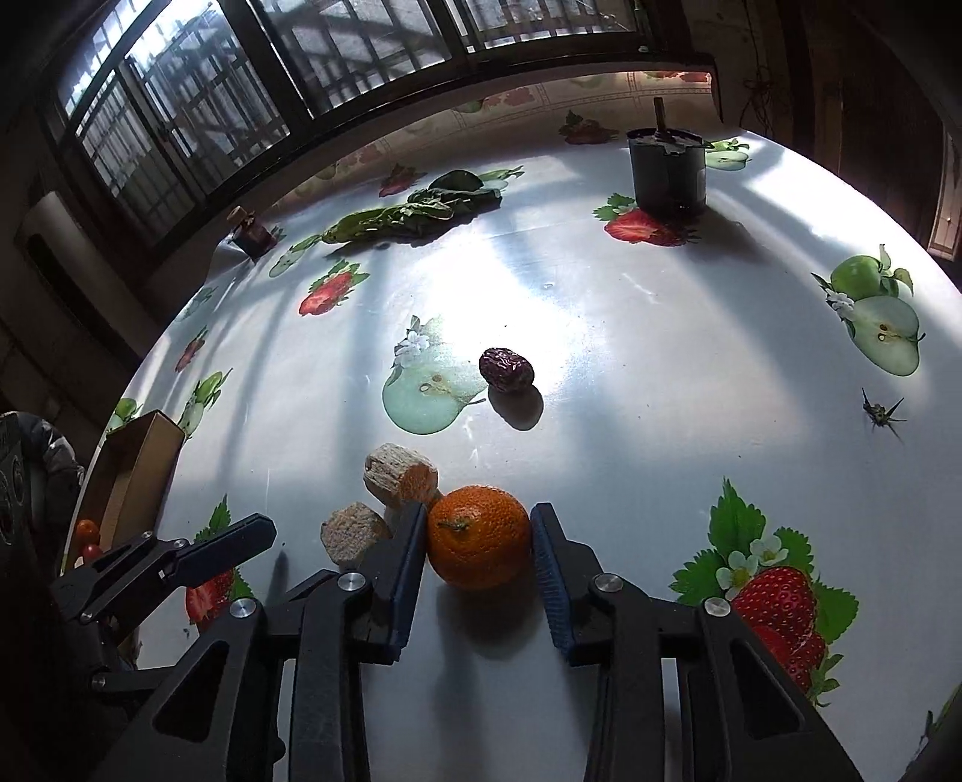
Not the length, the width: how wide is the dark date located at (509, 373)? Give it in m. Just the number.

0.018

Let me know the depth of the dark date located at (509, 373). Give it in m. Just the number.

0.156

